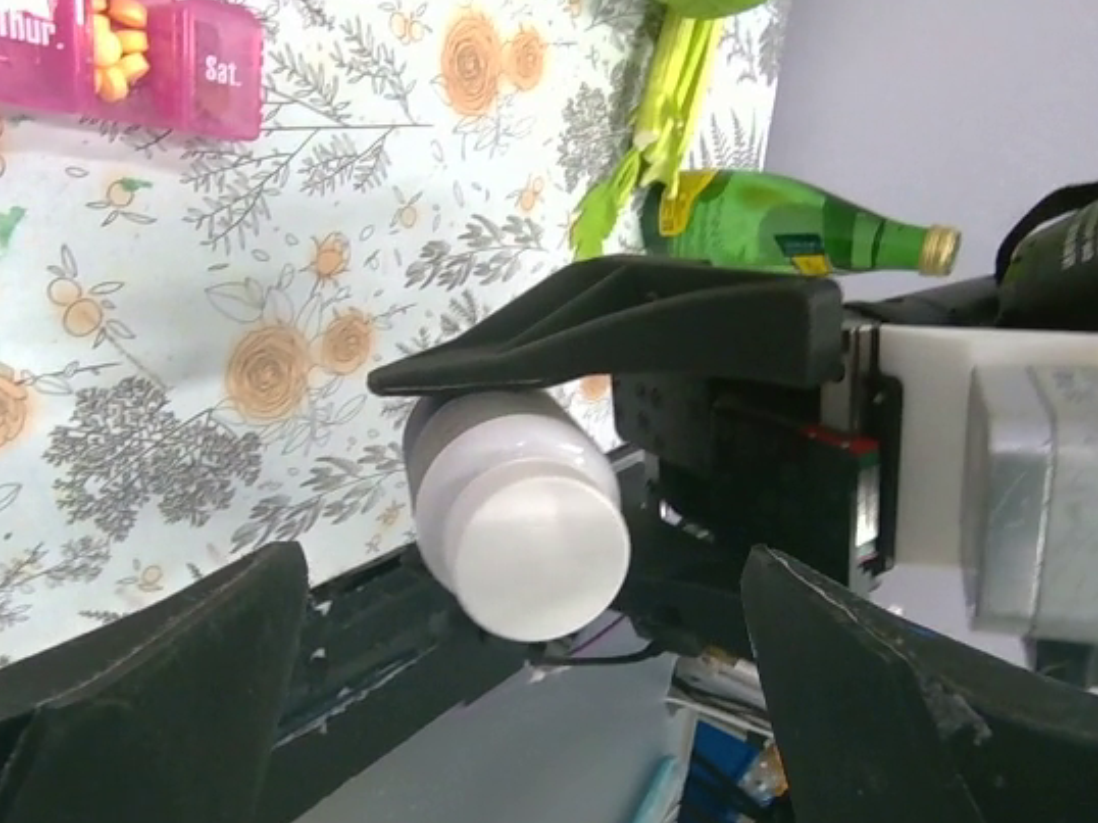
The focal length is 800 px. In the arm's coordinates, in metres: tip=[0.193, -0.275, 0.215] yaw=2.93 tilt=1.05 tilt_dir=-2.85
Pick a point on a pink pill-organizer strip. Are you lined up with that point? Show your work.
Pink pill-organizer strip: pixel (5, 37)
Going straight down, the gripper lands at: (10, 376)
Gap right in the picture ~ 0.012 m
Gap up in the picture ~ 0.092 m
Picture right, in the arm's axes = (cos(yaw), sin(yaw)) = (cos(2.93), sin(2.93)) = (-0.978, 0.210)
Picture up, in the arm's axes = (-sin(yaw), cos(yaw)) = (-0.210, -0.978)
Move = gap right * picture right + gap up * picture up = 0.012 * (-0.978, 0.210) + 0.092 * (-0.210, -0.978) = (-0.031, -0.087) m
Goal = tip + move = (0.193, -0.275) + (-0.031, -0.087) = (0.162, -0.362) m
Length of the move = sqrt((-0.031)**2 + (-0.087)**2) = 0.092 m
Lined up (within 0.02 m)? 0.092 >= 0.02, so no
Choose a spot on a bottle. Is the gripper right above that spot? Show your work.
Bottle: pixel (735, 217)
Going straight down, the gripper lands at: (10, 376)
Gap right in the picture ~ 0.388 m
Gap up in the picture ~ 0.007 m
Picture right, in the arm's axes = (cos(yaw), sin(yaw)) = (cos(2.93), sin(2.93)) = (-0.978, 0.210)
Picture up, in the arm's axes = (-sin(yaw), cos(yaw)) = (-0.210, -0.978)
Move = gap right * picture right + gap up * picture up = 0.388 * (-0.978, 0.210) + 0.007 * (-0.210, -0.978) = (-0.381, 0.075) m
Goal = tip + move = (0.193, -0.275) + (-0.381, 0.075) = (-0.188, -0.200) m
Length of the move = sqrt((-0.381)**2 + 0.075**2) = 0.388 m
Lined up (within 0.02 m)? 0.388 >= 0.02, so no
